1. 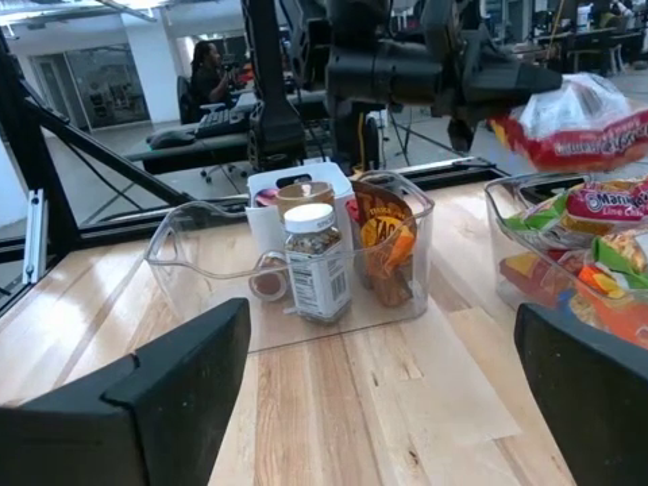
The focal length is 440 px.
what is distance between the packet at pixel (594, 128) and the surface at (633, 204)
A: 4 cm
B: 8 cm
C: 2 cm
B

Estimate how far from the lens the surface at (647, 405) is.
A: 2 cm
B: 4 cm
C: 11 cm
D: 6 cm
D

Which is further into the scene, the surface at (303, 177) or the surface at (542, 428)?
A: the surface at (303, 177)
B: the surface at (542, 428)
A

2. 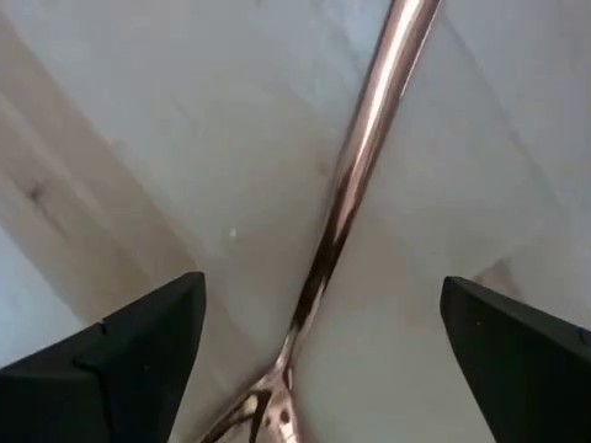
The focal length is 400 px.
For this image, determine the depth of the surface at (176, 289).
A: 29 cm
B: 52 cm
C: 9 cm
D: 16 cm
C

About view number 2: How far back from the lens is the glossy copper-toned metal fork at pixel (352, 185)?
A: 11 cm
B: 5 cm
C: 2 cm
A

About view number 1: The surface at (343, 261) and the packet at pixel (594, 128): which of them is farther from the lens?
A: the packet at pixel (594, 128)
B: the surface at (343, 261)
B

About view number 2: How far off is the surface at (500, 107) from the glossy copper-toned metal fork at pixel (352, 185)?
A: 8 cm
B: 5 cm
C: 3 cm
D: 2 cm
B

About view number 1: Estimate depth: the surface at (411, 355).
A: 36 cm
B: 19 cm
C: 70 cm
A

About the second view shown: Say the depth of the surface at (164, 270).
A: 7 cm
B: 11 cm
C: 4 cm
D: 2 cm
B

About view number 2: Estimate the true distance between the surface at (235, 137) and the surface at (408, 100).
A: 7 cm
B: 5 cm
B

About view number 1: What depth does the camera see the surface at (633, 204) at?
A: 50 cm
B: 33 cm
B

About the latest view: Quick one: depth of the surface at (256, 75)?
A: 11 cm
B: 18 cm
A

